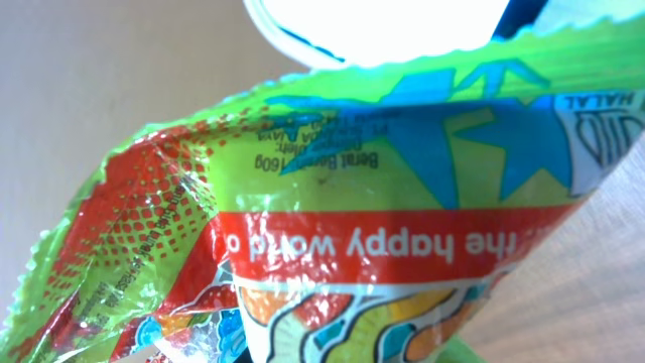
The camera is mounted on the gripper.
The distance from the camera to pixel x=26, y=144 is 18 cm.
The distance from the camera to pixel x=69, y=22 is 15 cm.
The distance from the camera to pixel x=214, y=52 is 21 cm.
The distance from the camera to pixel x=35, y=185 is 20 cm.
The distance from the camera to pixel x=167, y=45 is 19 cm.
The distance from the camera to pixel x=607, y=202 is 13 cm.
